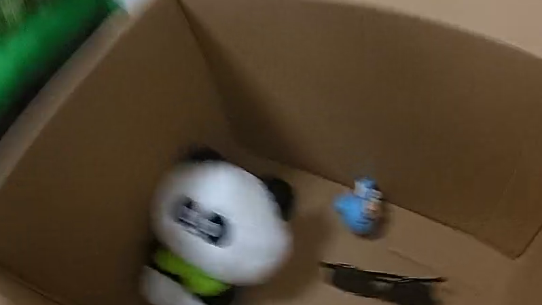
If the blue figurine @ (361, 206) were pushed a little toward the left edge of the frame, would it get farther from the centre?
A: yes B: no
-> B
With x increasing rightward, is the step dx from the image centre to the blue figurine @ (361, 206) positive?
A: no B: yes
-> B
